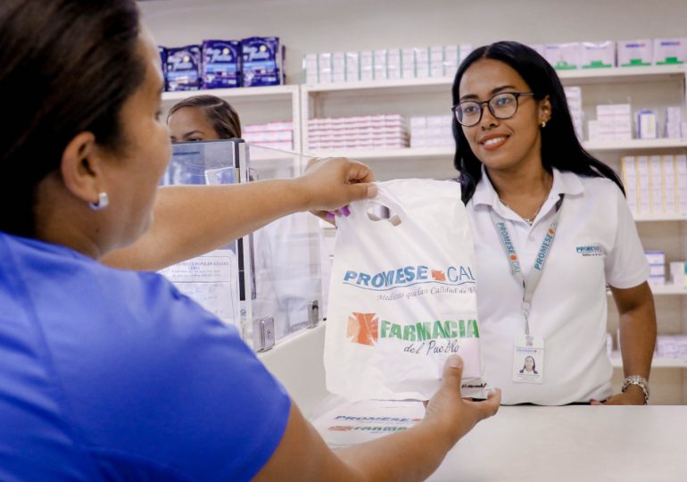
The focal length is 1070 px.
Check whether the width of the id badge is under 0.03 meters.
No
Range to the lanyard?
Approximately 1.9 meters.
Would the blue packaging located at column 261, row 61 make it through a 0.07 meters-wide passage?
No
depth from camera for the blue packaging located at column 261, row 61
Estimated at 3.6 meters.
